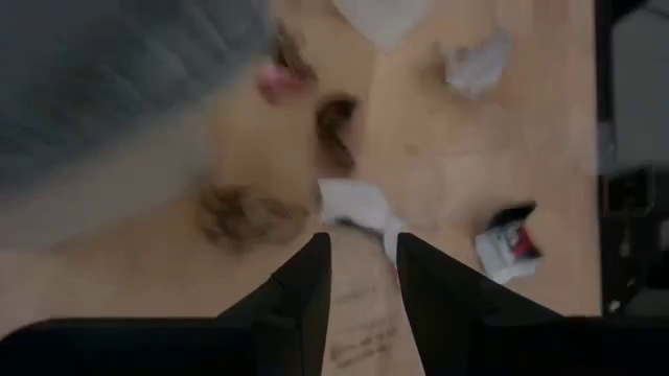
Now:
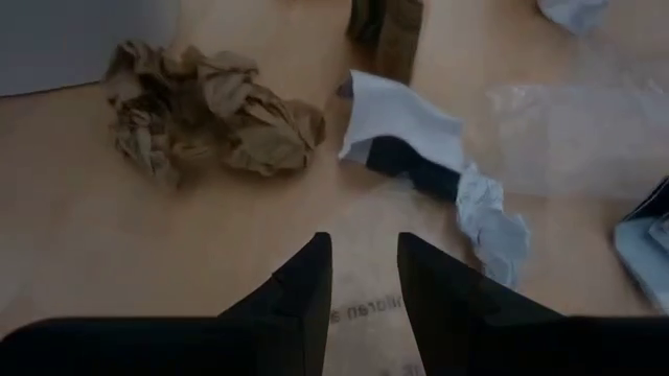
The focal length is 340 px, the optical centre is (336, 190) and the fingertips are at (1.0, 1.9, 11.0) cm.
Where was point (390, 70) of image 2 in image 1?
[344, 169]
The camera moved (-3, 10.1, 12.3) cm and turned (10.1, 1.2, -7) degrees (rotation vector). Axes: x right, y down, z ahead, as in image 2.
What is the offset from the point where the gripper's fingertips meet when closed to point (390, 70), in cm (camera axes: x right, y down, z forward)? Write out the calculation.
Same point in image 1: (344, 169)
Lens distortion: small
Without the rotation = (344, 169) rotated by (-10.1, -1.2, 7) degrees = (336, 230)
Disparity in y = 230 - 70 = 160 px
Pixels from centre = 230 - 190 = 40 px
Depth = (focal length * move down - pixels from centre * move ahead) / disparity = (340 * 10.1 - 40 * 12.3) / 160 = (3434 - 492) / 160 = 2942 / 160 = 18.4 cm
Right of the camera = (x - centre x) * depth / focal length = (390 - 336) * 18.4 / 340 = 2.9 cm
Down from the camera = (y - centre y) * depth / focal length = (70 - 190) * 18.4 / 340 = -6.5 cm
From the fingertips = (right, down, depth) - fingertips = (2.9, -6.5, 18.4) - (1.0, 1.9, 11.0) = (1.9, -8.4, 7.4) cm
Between the fingers? no
